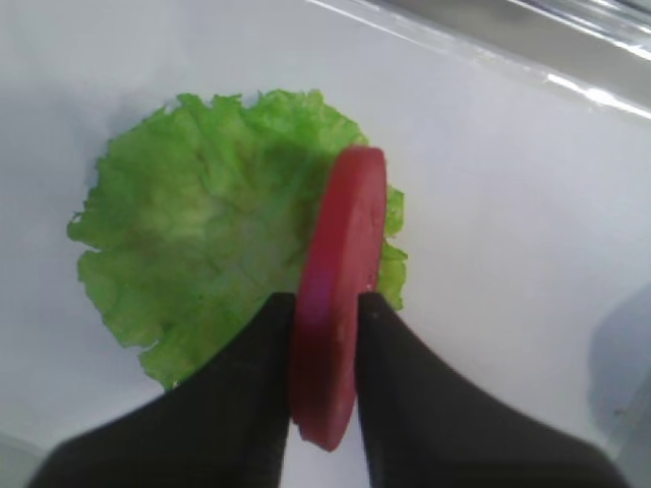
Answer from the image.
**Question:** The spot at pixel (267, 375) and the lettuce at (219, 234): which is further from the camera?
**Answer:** lettuce at (219, 234)

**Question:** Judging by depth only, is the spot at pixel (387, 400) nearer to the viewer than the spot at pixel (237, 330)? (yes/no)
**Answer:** Yes.

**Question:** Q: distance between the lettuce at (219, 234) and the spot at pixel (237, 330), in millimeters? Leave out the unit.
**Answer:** 38

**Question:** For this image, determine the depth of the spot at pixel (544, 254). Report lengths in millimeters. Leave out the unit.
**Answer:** 197

